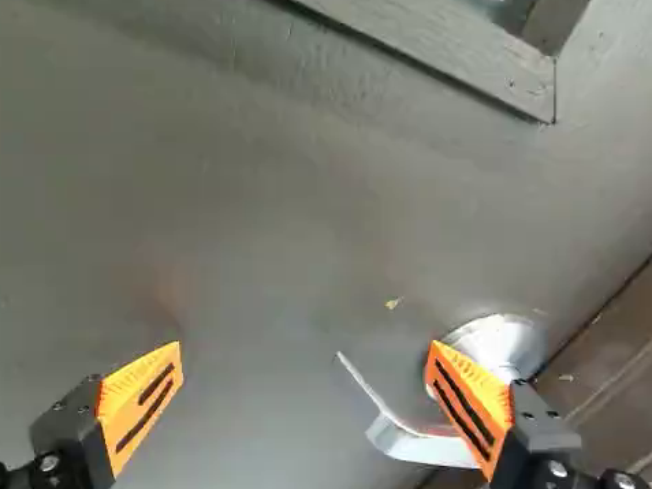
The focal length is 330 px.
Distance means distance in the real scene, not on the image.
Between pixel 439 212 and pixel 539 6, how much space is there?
9.5 centimetres

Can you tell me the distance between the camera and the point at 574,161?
17.8 cm

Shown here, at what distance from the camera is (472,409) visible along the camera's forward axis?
5.36 inches

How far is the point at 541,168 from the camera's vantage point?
0.17 metres

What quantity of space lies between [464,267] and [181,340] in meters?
0.17

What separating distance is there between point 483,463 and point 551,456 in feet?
0.09

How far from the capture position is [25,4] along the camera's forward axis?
4.08 inches

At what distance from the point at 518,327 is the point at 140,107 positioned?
243 mm

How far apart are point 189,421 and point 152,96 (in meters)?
0.20

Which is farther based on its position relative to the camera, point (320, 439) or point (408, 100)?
point (320, 439)

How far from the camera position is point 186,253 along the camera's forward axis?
0.15 meters

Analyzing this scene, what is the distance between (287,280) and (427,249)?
7.8 centimetres

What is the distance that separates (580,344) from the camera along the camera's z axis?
0.24 metres

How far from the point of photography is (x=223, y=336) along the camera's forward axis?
181mm

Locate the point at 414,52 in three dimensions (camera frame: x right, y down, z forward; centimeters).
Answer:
(3.2, -6.9, 12.8)

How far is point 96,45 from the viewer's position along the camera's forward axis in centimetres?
11.3

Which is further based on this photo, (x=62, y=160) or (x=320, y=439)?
(x=320, y=439)

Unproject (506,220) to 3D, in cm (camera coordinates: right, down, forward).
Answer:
(9.6, -1.2, 18.6)

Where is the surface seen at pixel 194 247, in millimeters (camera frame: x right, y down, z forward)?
(-64, 2, 154)

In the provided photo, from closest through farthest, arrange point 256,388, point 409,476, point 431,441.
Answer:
point 431,441 < point 256,388 < point 409,476

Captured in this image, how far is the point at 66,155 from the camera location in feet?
0.41

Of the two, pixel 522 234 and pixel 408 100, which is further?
pixel 522 234

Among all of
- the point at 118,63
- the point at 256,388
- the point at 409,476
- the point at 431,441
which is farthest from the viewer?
the point at 409,476
